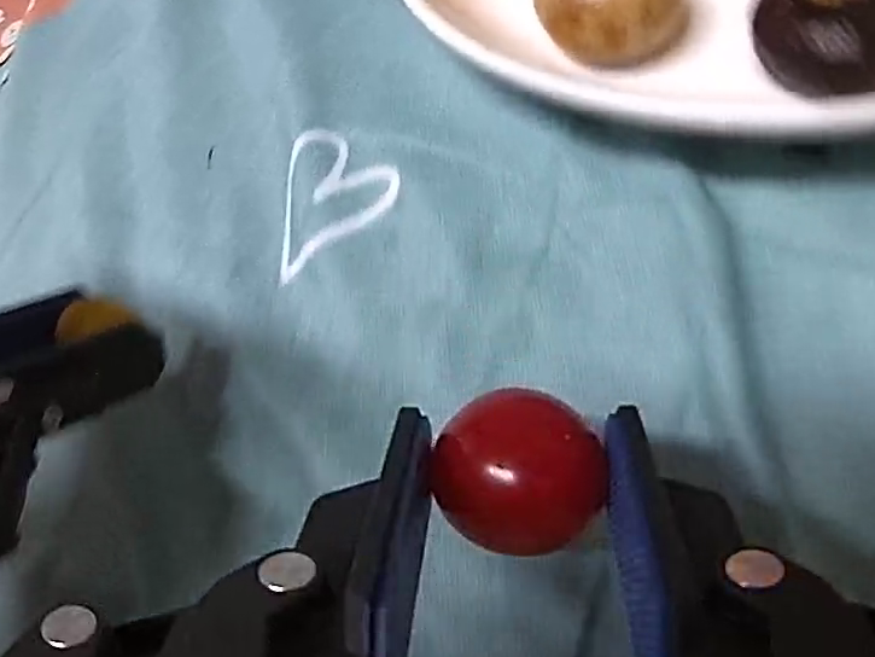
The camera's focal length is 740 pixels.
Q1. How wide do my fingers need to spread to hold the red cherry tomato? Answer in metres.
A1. 0.029 meters.

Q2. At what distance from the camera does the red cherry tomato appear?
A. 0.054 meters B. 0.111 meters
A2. B.

